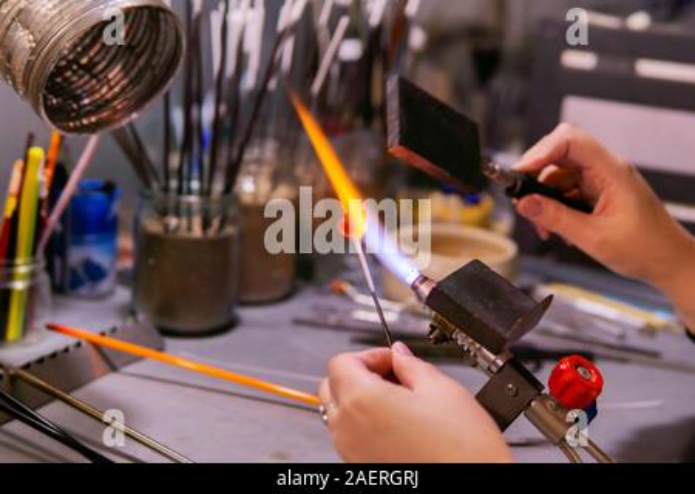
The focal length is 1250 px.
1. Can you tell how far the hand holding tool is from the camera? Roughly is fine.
Looks like 92 centimeters.
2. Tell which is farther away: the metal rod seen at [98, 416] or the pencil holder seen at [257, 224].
The pencil holder is the farther one.
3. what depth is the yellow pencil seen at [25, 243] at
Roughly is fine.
99 centimeters.
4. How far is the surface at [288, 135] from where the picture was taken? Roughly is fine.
Roughly 127 centimeters from the viewpoint.
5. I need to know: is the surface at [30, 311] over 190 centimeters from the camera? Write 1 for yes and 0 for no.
0
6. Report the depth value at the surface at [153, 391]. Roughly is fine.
Somewhere near 99 centimeters.
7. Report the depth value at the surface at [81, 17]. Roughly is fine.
The camera is 86 centimeters from the surface at [81, 17].
